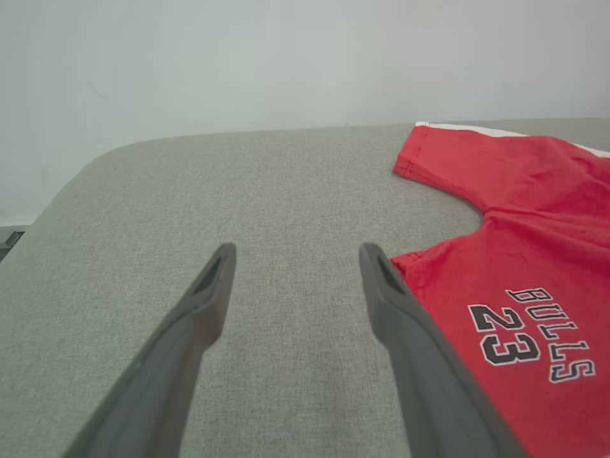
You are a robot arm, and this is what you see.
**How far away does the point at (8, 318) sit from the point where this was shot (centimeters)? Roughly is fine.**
21 cm.

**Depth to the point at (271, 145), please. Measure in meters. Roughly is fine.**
0.37 m.

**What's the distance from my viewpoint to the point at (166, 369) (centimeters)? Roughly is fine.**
6 cm.

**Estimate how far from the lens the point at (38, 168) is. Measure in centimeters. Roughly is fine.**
59 cm.

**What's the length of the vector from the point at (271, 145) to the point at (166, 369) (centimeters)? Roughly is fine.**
33 cm.

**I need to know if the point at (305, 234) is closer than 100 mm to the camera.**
No.

